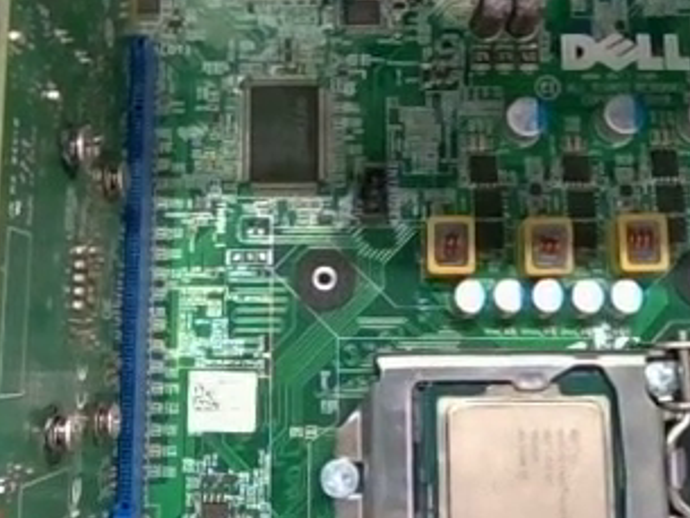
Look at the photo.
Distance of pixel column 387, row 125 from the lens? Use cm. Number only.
18

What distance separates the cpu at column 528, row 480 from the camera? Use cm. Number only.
17

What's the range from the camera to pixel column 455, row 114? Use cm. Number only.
18

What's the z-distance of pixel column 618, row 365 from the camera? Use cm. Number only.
17

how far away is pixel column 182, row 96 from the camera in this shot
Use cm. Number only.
18

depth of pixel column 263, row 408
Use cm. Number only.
17

